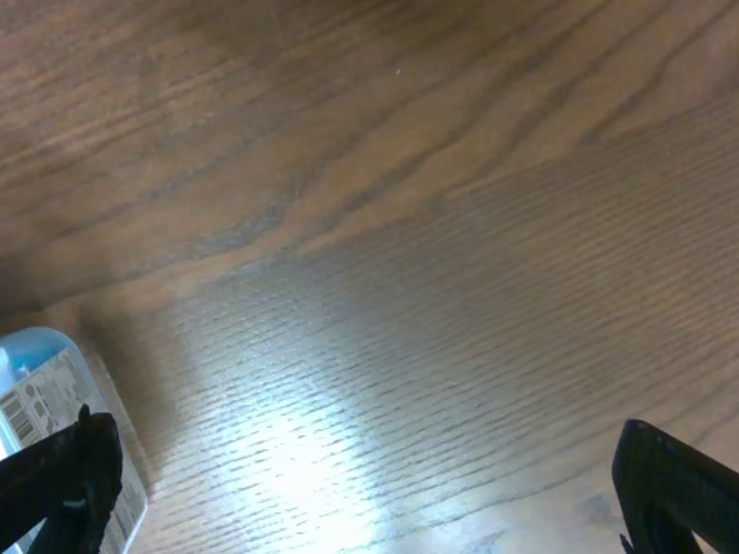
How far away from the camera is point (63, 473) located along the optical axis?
7.7 centimetres

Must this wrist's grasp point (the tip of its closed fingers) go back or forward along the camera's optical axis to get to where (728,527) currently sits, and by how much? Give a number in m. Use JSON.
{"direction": "back", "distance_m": 0.027}

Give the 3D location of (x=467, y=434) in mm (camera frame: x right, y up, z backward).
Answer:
(51, -82, -259)

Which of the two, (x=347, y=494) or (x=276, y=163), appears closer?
(x=276, y=163)

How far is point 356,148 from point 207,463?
17.5cm

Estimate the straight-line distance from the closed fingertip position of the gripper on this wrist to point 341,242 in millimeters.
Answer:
150

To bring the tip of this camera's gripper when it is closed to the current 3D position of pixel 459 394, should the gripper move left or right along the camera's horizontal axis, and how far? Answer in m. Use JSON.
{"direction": "right", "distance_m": 0.046}

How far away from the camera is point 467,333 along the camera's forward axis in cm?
24.8

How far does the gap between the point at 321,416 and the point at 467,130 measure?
0.156 m

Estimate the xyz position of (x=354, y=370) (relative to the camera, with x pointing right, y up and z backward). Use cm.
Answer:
(-0.7, -4.6, -24.9)

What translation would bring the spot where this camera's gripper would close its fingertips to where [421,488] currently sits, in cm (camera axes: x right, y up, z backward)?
(2.8, -7.7, -16.9)

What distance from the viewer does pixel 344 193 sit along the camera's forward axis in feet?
0.759

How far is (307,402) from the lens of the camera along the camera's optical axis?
0.251 metres

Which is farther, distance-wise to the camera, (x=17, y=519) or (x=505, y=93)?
(x=505, y=93)

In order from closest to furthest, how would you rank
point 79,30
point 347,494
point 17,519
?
point 17,519 < point 79,30 < point 347,494

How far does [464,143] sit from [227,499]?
215 mm

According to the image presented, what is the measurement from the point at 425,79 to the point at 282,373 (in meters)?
0.154

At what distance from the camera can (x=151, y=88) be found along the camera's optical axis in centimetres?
21.8

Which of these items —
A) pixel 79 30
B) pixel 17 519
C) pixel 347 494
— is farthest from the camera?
pixel 347 494

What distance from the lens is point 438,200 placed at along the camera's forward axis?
0.768 feet

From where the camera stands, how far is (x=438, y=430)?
258 millimetres

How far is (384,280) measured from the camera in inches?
9.47

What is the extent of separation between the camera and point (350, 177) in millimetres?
230

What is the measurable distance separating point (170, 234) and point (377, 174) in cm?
10.0

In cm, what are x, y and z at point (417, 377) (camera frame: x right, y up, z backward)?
(2.4, -5.1, -25.1)

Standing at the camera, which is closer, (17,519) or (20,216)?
(17,519)

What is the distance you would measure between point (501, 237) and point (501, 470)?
12.4 centimetres
